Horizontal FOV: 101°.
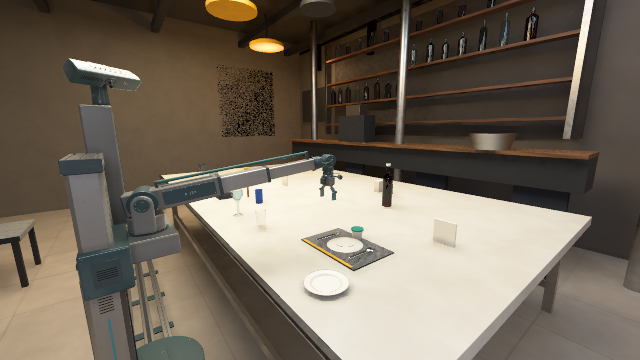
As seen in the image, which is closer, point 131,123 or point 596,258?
point 596,258

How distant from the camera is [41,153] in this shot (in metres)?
4.424

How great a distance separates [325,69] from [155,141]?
12.654ft

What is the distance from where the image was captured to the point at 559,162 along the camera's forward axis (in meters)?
2.464

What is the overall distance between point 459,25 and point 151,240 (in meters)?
4.499

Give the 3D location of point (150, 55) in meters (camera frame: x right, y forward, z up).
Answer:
(-3.281, 5.115, 2.410)

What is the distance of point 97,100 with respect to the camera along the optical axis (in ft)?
3.626

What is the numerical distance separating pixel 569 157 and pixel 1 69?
7418 mm

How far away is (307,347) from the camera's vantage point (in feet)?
5.540

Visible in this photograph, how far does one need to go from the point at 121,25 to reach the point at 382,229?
5965 mm

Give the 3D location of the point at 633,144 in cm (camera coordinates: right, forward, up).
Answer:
(313.6, 264.4, 35.5)

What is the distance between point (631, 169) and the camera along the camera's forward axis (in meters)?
2.674

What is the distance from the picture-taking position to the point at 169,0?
3.843 metres

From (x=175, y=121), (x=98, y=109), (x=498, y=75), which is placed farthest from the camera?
(x=175, y=121)

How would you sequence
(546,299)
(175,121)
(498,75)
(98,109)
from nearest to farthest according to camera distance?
(98,109)
(546,299)
(498,75)
(175,121)

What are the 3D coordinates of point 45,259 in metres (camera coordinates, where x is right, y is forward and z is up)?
(-2.977, 2.866, -0.862)

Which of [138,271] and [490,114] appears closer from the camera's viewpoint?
[138,271]

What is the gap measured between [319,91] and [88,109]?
571.4cm

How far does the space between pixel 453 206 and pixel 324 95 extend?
4822mm

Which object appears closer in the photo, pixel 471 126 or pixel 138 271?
pixel 138 271

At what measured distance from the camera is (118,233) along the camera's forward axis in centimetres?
109.5

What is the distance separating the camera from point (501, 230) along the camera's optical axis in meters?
1.600

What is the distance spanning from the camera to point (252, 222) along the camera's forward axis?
176.5 centimetres
